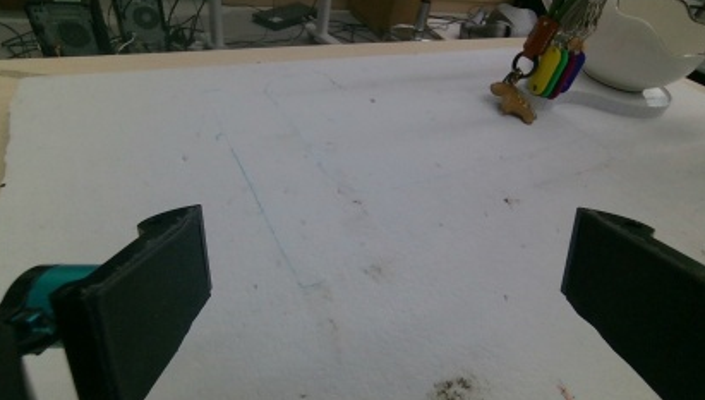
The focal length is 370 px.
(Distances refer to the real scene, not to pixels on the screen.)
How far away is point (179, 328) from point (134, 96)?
28.7cm

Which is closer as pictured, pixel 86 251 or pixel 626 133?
pixel 86 251

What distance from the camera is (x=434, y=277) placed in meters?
0.214

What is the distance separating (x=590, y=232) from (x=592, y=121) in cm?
39.0

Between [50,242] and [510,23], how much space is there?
7.731ft

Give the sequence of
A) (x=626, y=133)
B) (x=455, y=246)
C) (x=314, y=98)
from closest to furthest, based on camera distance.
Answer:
(x=455, y=246), (x=314, y=98), (x=626, y=133)

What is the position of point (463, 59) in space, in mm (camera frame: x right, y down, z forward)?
(141, -179, 473)

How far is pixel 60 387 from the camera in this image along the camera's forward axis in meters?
0.141

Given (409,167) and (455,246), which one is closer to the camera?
(455,246)

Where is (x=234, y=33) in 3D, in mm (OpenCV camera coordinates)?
(-624, -877, 1949)

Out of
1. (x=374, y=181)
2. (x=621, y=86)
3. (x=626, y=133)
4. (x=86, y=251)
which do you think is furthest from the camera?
(x=621, y=86)

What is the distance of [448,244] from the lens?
0.235m

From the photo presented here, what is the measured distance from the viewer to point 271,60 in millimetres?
395

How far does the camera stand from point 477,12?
2431 mm

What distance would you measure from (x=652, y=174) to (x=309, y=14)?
2147 mm

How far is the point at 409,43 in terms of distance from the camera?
1.726ft

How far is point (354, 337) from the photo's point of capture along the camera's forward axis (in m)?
0.180

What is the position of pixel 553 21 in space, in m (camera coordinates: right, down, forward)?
(0.191, -0.170, 0.355)

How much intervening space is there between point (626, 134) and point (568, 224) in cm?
20.3

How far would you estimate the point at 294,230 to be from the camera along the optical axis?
8.77 inches

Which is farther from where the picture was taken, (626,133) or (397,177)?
(626,133)

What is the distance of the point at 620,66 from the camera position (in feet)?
1.382

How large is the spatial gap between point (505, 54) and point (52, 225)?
53.7 cm
